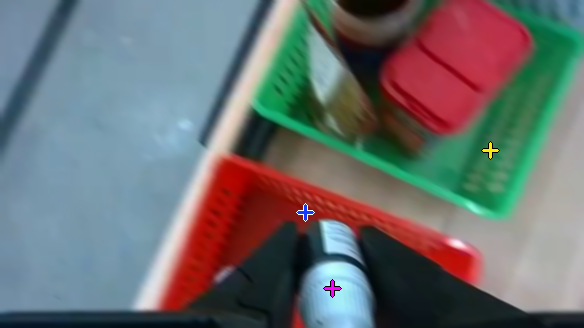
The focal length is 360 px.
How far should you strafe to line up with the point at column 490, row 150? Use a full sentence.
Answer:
To line the gripper up with the point at column 490, row 150, it needs to move 11.2 cm to the right.
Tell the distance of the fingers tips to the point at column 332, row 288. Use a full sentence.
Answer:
The point at column 332, row 288 is located 3.3 cm from the end effector's fingertips.
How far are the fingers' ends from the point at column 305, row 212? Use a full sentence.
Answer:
The straight-line distance between the gripper tips and the point at column 305, row 212 is 13.6 cm.
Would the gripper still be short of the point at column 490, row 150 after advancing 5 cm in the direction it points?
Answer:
yes
